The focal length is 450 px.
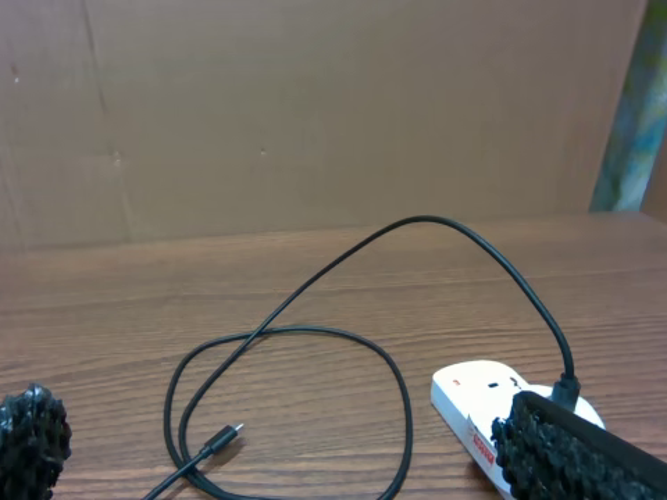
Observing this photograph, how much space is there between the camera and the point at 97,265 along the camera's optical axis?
0.543 metres

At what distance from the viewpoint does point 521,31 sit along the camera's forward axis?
1.900ft

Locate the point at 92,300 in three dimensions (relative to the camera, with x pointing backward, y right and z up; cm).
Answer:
(-47.2, -26.6, -5.6)

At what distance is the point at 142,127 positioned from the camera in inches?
21.77

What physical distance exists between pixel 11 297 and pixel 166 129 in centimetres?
27.0

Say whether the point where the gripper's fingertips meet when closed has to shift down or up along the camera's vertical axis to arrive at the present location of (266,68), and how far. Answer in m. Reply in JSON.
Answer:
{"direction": "up", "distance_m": 0.259}

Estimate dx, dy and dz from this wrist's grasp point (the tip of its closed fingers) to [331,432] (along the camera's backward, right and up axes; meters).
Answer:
(-0.228, 0.007, -0.096)

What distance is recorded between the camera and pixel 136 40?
51.3 cm

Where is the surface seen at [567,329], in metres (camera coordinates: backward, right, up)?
(-0.438, 0.215, -0.074)

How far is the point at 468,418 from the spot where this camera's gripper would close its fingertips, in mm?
244

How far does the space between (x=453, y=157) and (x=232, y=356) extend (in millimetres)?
414

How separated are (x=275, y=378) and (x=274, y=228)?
0.300 m

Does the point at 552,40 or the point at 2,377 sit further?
the point at 552,40

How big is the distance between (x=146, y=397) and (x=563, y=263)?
48.0 cm

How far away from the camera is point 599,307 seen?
47.2 cm

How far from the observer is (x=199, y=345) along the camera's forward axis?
1.333 ft

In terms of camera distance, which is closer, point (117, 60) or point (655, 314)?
point (655, 314)

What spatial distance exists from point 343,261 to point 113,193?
0.322 meters

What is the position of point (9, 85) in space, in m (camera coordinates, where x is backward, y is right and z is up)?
(-0.508, -0.395, 0.201)

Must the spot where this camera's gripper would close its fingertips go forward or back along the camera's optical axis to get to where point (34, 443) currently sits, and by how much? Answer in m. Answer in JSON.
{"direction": "back", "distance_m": 0.018}

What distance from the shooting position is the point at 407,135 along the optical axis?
61.2 centimetres

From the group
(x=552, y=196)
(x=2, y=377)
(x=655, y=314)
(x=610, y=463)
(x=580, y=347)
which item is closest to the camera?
(x=610, y=463)

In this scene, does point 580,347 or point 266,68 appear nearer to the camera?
point 580,347

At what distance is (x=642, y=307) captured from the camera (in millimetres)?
473

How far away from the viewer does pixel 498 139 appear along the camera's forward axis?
2.079ft

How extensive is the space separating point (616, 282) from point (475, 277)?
0.147 metres

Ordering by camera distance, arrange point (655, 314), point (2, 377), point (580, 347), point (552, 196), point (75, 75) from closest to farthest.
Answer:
point (2, 377)
point (580, 347)
point (655, 314)
point (75, 75)
point (552, 196)
